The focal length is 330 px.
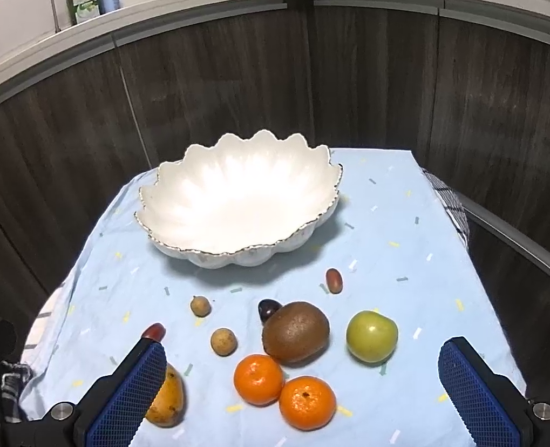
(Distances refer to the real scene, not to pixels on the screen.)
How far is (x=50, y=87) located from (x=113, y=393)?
2.192ft

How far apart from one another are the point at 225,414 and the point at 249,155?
15.78 inches

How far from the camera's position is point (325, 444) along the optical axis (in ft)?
0.750

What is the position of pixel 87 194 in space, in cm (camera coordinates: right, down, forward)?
(-42.3, -7.0, 66.2)

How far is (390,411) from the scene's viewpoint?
0.240m

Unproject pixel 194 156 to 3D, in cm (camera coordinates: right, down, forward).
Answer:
(-13.4, -11.0, 52.9)

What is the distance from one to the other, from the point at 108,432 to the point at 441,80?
58.9cm

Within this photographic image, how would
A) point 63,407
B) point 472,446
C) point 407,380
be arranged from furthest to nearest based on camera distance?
point 407,380, point 472,446, point 63,407

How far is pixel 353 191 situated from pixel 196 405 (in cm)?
37.1

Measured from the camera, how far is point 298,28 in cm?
70.8

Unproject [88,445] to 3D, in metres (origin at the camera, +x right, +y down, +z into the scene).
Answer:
(-0.046, 0.051, 0.057)

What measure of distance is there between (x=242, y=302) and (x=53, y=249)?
1.914 feet

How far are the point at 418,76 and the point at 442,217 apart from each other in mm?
269

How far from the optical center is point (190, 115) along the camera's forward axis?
703mm

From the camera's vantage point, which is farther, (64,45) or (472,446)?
(64,45)

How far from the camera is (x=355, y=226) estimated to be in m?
0.435

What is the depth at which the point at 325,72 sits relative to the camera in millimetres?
736

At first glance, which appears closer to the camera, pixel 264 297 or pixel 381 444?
pixel 381 444

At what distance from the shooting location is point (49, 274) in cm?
69.1

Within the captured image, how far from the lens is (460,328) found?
287mm

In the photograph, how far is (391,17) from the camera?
49.0 cm

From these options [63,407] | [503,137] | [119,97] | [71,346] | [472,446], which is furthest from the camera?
[119,97]

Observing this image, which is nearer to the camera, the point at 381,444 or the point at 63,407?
the point at 63,407
